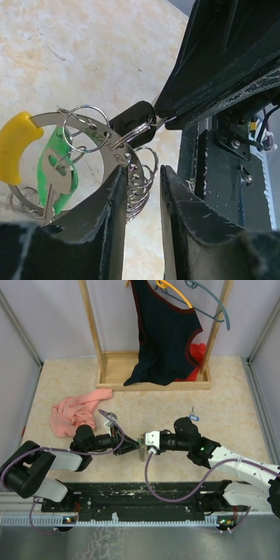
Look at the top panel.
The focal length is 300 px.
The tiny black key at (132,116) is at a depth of 14.3 centimetres.
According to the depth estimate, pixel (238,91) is 13.0 centimetres from the camera.
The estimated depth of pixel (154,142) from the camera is 35.8 centimetres.
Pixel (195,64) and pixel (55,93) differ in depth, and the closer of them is pixel (195,64).
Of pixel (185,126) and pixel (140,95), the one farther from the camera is pixel (140,95).
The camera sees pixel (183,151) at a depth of 40.8 centimetres.
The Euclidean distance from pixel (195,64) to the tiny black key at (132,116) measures 3.9 centimetres.
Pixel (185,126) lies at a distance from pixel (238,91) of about 2.8 centimetres.
